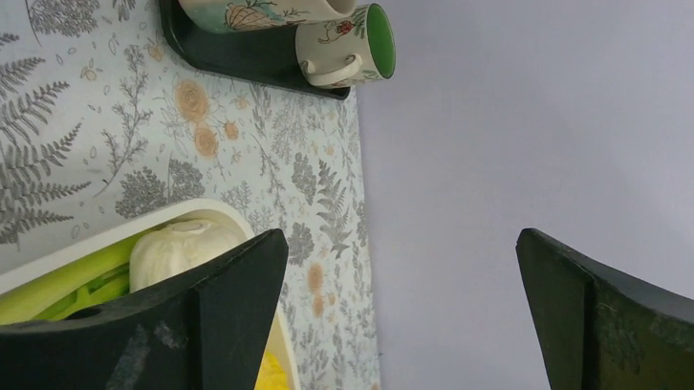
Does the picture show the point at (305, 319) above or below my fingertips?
below
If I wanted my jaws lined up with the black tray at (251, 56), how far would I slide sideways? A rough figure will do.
left by 0.17 m
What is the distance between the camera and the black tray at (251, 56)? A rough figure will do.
0.48 m
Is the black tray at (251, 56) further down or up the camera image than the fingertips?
up
